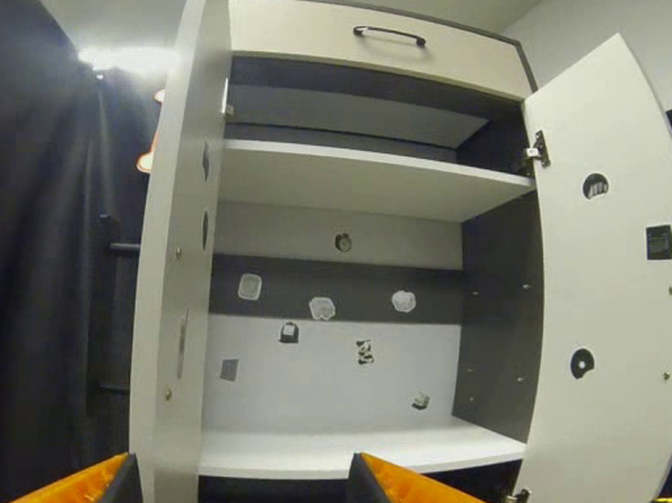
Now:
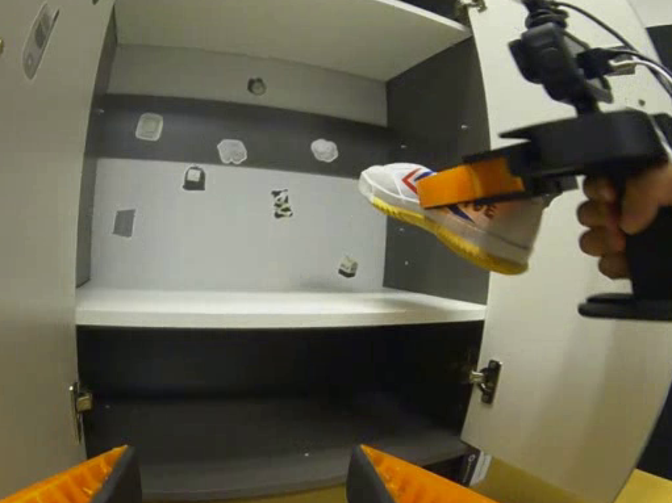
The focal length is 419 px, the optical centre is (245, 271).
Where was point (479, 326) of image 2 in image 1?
[518, 465]
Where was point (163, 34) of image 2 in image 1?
[259, 198]
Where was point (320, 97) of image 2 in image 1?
[400, 248]
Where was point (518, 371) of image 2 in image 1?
[543, 497]
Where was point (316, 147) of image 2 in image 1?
[396, 299]
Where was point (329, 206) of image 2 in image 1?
[406, 352]
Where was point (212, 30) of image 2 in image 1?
[302, 196]
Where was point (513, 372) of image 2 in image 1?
[539, 498]
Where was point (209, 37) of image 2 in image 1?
[300, 200]
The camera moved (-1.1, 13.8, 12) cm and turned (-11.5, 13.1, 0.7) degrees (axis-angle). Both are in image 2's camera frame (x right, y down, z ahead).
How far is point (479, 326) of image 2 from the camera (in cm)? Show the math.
Match in image 1: (518, 465)
Lens distortion: too large to triangulate
Estimated depth ≈ 47.2 cm
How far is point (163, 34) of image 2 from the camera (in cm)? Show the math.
Match in image 1: (259, 198)
Lens distortion: too large to triangulate
Estimated depth ≈ 56.0 cm
